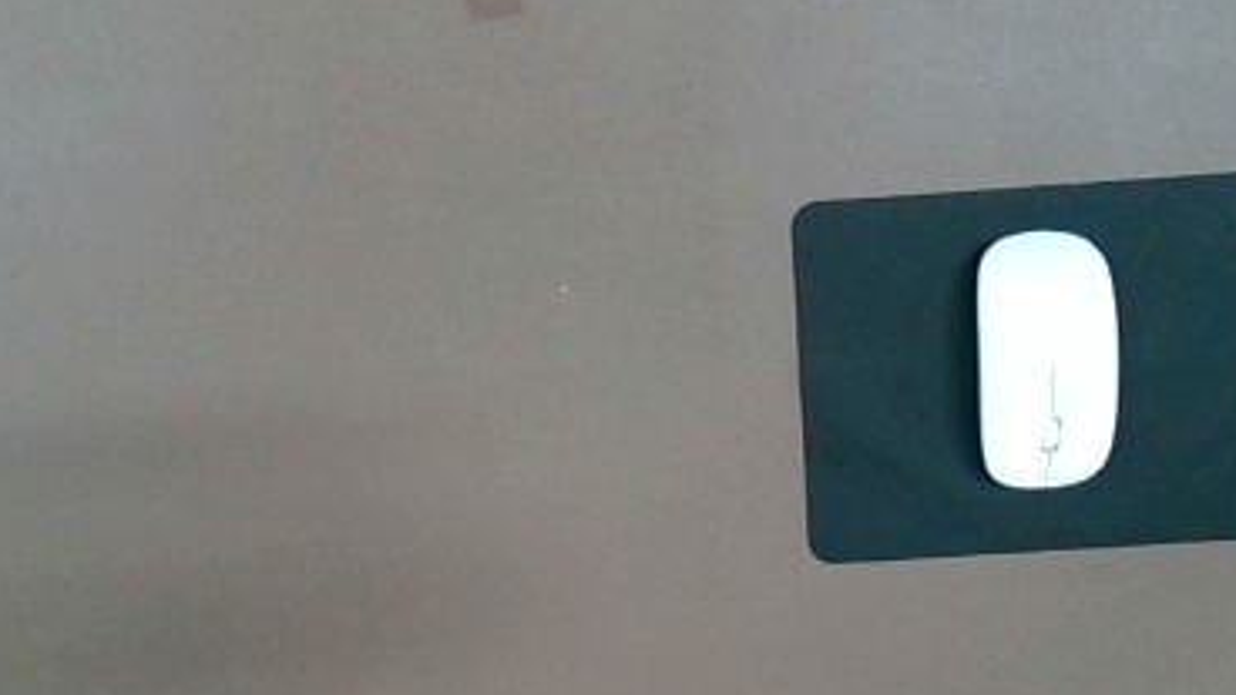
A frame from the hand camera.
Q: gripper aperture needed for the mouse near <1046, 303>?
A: ~5.9 cm
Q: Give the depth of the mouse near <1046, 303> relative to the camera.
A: ~55.5 cm
